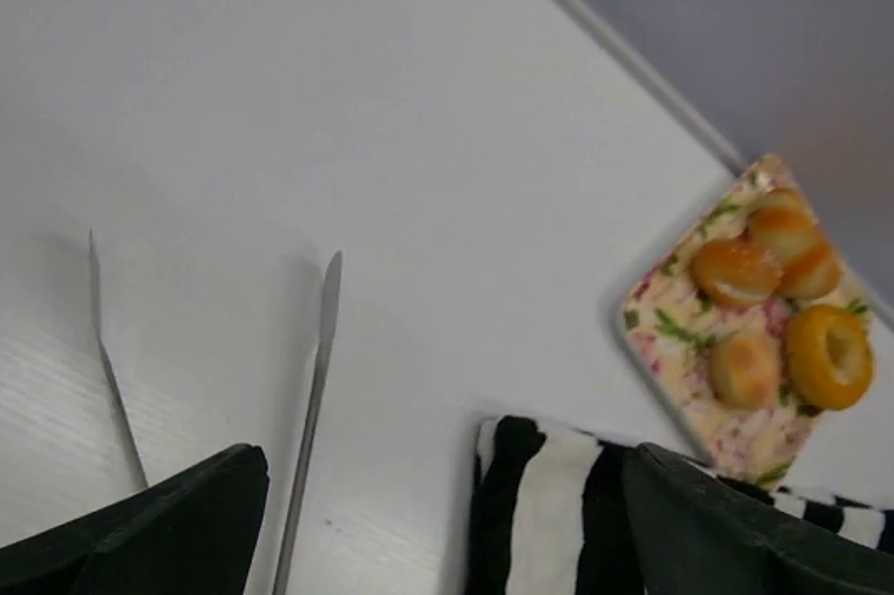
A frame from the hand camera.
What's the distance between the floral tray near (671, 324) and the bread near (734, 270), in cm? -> 6.6cm or so.
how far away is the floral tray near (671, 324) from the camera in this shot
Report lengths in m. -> About 0.532m.
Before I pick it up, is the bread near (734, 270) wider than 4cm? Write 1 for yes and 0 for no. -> 1
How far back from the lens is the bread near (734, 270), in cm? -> About 52.6cm.
